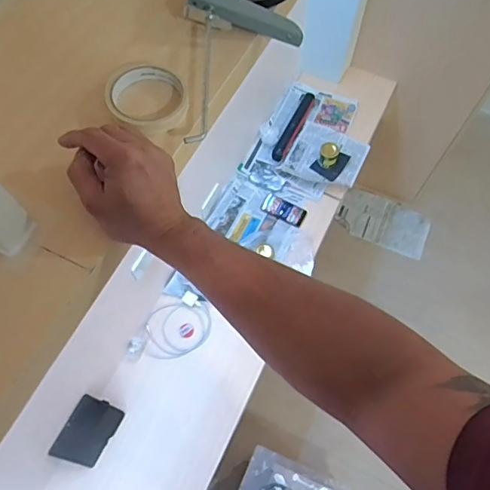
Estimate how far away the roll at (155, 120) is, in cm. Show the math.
Endpoints: (104, 99), (188, 99)
True size ≈ 9.6 cm
Apparent size = 188 - 104 = 84 px
Focal length ≈ 450 px
Depth = focal length × true size / apparent size = 450 × 9.6 / 84 = 51.4 cm
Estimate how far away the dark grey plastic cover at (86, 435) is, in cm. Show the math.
Endpoints: (106, 401), (69, 461)
True size ≈ 20.9 cm
Apparent size = √((106 - 69)² + (461 - 401)²) = 70 px
Depth = focal length × true size / apparent size = 450 × 20.9 / 70 = 134.4 cm
